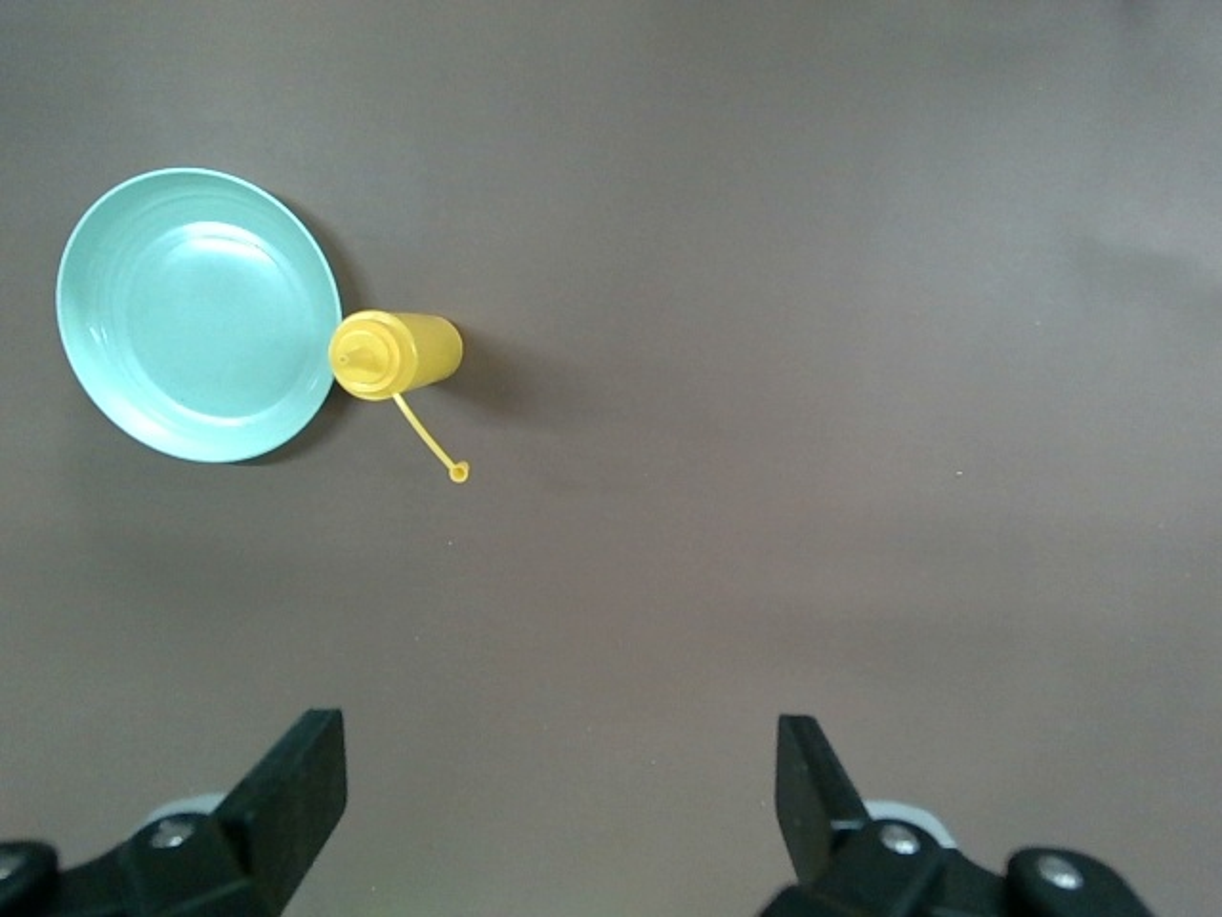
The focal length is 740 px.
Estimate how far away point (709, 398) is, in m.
0.533
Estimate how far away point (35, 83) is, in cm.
50.2
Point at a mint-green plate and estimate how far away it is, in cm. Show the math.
Location: (197, 297)
Edges: (176, 455), (217, 172)
Span in the image = sqrt((217 - 176)^2 + (455 - 172)^2) = 286 px
Actual span: about 19.8 cm
Depth = focal length * actual span / span in the image = 740 * 19.8 / 286 = 51.2 cm
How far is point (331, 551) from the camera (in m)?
0.561
